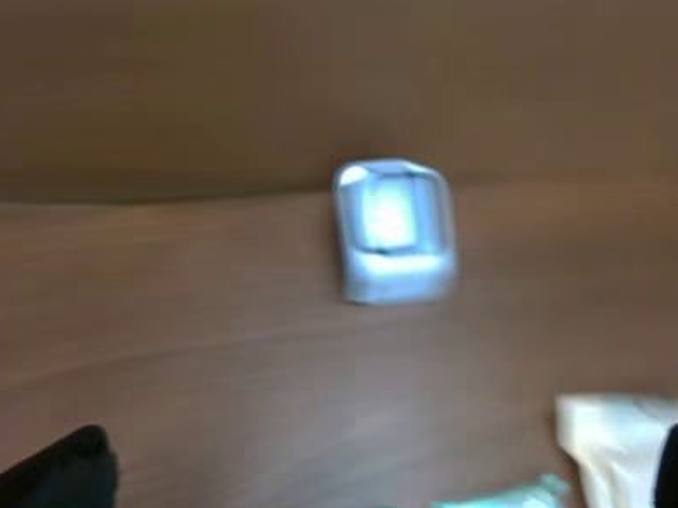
<question>How far is the spot at pixel (68, 271) from where the picture was taken? No need to be exact.</question>
<answer>566 mm</answer>
<question>Estimate, in the real 3D scene, the distance from the spot at pixel (417, 280) to the spot at pixel (262, 39). No need to be exact.</question>
<answer>258 mm</answer>
<question>Find the distance between the spot at pixel (543, 356) and the camera. No need to be exact.</question>
<answer>581 mm</answer>
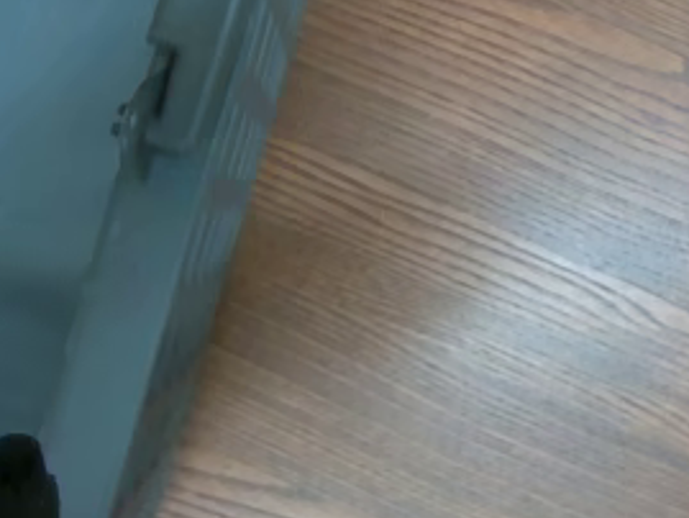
<question>How far is the spot at pixel (129, 165) from where the picture was taken? No need to be exact.</question>
<answer>163 mm</answer>
<question>Estimate, in the real 3D scene, the distance from the spot at pixel (349, 401) to the spot at pixel (569, 255). No need to be exact.</question>
<answer>136 mm</answer>
<question>Find the distance between the spot at pixel (300, 85) and the camera. No need to be exact.</question>
<answer>434 mm</answer>
